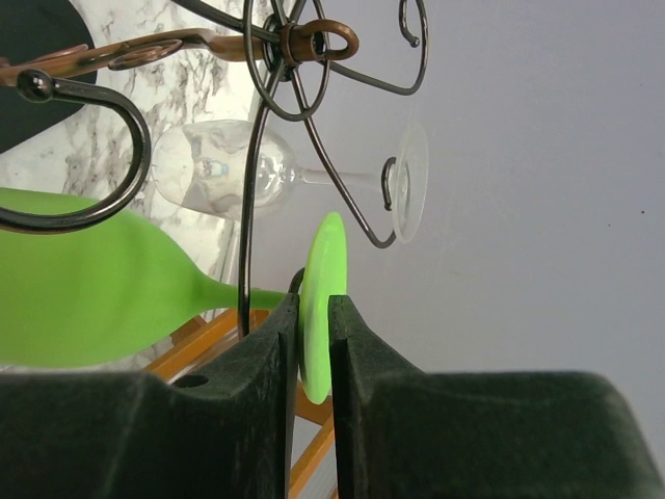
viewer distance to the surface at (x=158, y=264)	7 inches
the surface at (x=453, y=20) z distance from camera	20 inches
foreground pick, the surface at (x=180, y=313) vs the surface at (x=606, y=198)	the surface at (x=180, y=313)
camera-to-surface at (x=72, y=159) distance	15 inches
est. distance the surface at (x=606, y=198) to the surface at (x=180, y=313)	17 inches
